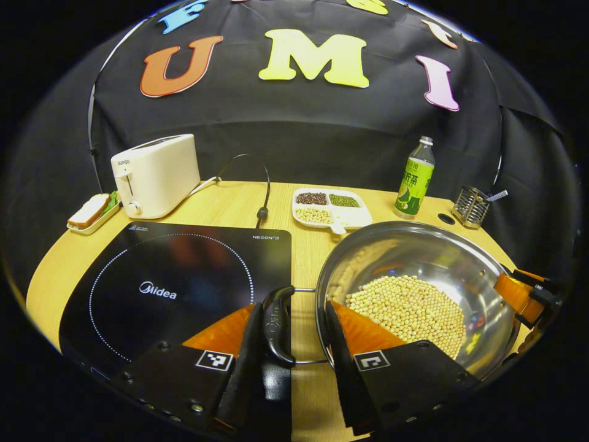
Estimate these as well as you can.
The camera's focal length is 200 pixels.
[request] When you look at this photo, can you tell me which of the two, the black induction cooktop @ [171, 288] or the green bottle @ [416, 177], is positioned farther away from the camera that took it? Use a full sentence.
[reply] Of the black induction cooktop @ [171, 288] and the green bottle @ [416, 177], the one with the larger depth is the green bottle.
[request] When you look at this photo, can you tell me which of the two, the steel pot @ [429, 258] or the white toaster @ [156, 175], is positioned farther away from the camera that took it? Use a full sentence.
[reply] Of the steel pot @ [429, 258] and the white toaster @ [156, 175], the one with the larger depth is the white toaster.
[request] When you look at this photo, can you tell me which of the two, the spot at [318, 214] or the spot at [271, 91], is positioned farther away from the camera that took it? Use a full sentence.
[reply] Of the spot at [318, 214] and the spot at [271, 91], the one with the larger depth is the spot at [271, 91].
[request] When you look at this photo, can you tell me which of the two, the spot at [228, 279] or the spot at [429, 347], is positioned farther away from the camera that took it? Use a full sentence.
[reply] Of the spot at [228, 279] and the spot at [429, 347], the one with the larger depth is the spot at [228, 279].
